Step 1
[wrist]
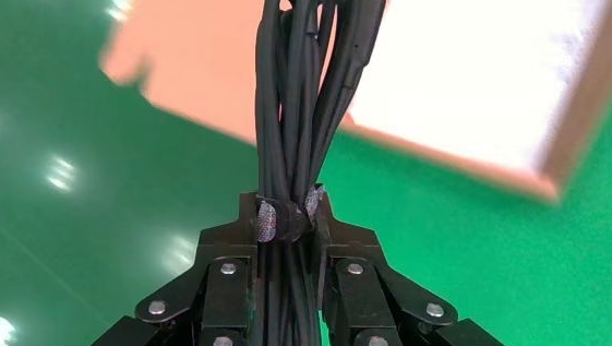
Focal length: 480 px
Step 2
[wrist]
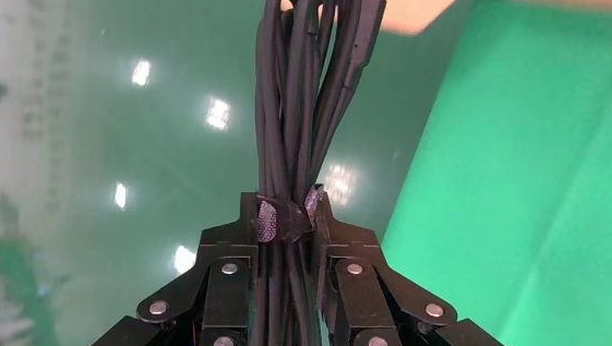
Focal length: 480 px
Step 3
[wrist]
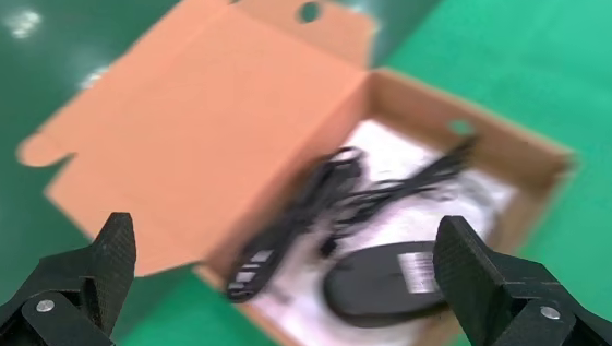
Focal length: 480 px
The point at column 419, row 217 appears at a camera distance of 39.2 cm.
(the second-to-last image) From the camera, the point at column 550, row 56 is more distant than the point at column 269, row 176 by 17.2 cm.
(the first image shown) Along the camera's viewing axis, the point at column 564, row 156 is 33.2 cm out.
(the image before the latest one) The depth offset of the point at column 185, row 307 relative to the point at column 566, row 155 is -21.8 cm.
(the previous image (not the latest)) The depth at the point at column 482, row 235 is 36.3 cm.
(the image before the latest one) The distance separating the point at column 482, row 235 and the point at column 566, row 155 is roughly 7.9 cm.
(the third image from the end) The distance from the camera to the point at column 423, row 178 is 36.8 cm.
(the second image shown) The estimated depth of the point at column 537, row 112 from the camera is 33.3 cm.
